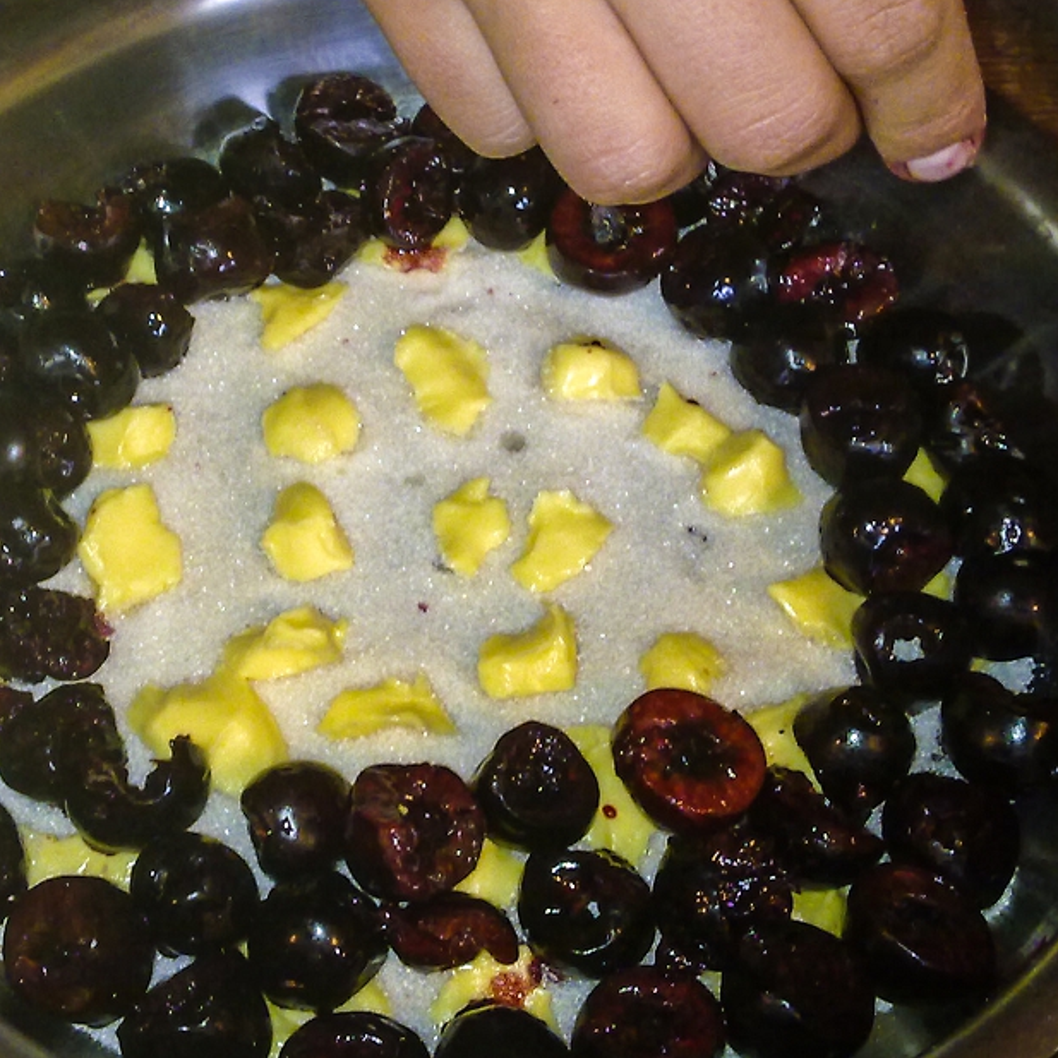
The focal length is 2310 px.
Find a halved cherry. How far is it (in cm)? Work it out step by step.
Location: (688, 758)
Opposite edges: (619, 719), (755, 796)
Apparent span = √((755 - 619)² + (796 - 719)²) = 156 px
Actual span ≈ 2.4 cm
Distance = focal length · actual span / apparent span = 2310 · 2.4 / 156 = 35.5 cm
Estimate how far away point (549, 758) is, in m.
0.359
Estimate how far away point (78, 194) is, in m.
0.414
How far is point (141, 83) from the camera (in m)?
0.407
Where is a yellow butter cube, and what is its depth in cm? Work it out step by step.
Location: (213, 726)
Opposite edges: (134, 700), (288, 753)
Apparent span = √((288 - 134)² + (753 - 700)²) = 163 px
Actual span ≈ 2.6 cm
Distance = focal length · actual span / apparent span = 2310 · 2.6 / 163 = 36.8 cm
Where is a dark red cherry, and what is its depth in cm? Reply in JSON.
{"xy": [647, 1041], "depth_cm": 34.0}
